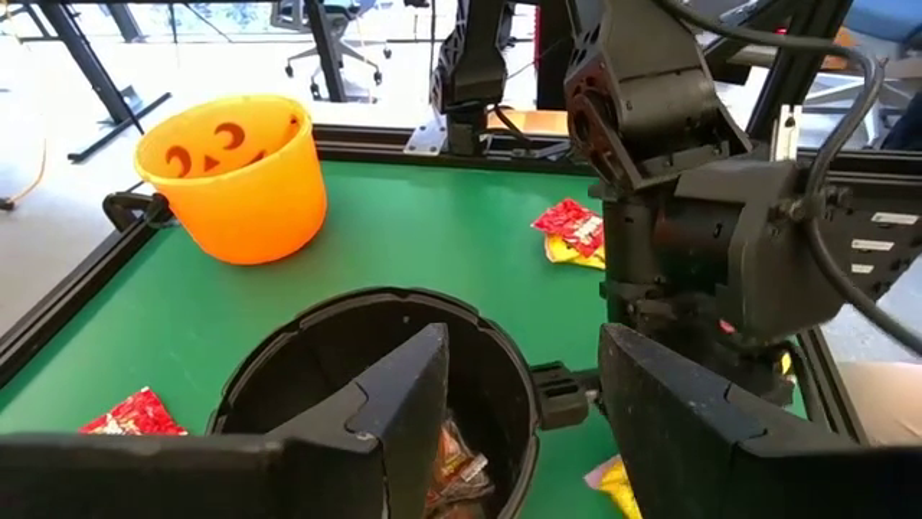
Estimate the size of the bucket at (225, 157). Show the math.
Real span: about 14.8 cm
Opposite edges: (165, 196), (319, 164)
Span in pixels = sqrt((319 - 165)^2 + (196 - 164)^2) = 157 px
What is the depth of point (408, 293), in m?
0.308
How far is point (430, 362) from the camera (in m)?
0.085
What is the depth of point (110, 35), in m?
3.312
